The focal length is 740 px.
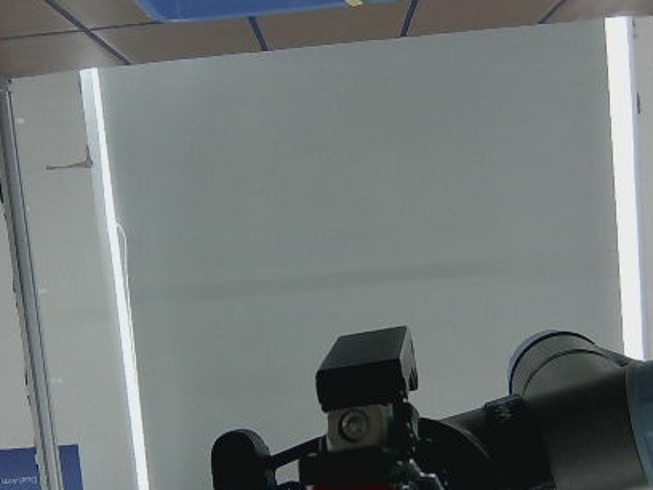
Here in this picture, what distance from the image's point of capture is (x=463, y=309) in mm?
2488

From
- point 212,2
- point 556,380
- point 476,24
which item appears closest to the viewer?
point 556,380

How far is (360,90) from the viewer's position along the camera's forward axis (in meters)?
2.44

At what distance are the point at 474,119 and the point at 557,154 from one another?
0.968 feet

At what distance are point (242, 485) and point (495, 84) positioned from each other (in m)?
2.28

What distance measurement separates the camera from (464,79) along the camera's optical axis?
2439mm

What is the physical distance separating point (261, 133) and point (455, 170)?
2.109 feet

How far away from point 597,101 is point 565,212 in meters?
0.36

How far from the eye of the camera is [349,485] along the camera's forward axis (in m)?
0.19

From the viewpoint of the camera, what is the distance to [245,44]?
1.26 meters

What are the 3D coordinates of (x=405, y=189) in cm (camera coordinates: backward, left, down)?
(-246.2, -26.0, -18.0)

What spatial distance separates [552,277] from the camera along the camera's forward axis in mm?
2480

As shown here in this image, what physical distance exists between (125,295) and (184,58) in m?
1.34

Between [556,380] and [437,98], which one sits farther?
[437,98]

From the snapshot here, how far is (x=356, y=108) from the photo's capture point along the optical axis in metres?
2.44

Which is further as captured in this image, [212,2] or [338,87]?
[338,87]

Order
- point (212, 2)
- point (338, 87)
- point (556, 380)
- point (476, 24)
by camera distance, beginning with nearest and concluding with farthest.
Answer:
point (556, 380) → point (212, 2) → point (476, 24) → point (338, 87)

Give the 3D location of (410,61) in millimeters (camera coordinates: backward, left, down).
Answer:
(-2437, -269, -587)

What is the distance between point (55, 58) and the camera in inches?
47.64

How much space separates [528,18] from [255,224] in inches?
53.38

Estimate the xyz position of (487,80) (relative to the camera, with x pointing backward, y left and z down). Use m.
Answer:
(-2.440, -0.517, -0.526)

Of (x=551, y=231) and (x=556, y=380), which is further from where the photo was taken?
(x=551, y=231)

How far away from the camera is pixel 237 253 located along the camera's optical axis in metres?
2.48
